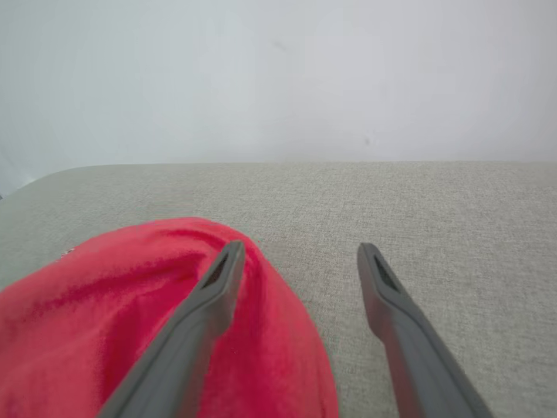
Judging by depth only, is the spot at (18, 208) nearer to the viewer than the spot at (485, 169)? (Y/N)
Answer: N
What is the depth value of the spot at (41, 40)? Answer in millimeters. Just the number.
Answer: 645
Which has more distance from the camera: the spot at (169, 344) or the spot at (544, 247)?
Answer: spot at (544, 247)
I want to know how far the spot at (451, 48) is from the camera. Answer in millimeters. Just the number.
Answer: 398
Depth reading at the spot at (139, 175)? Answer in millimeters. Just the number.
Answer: 378
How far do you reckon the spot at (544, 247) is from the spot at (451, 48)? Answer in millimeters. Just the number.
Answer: 365
